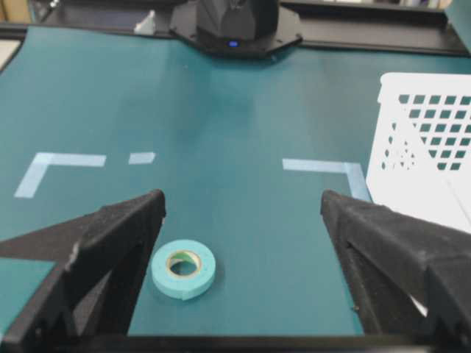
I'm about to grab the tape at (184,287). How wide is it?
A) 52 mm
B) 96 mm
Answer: A
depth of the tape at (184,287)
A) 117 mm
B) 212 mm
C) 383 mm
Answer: C
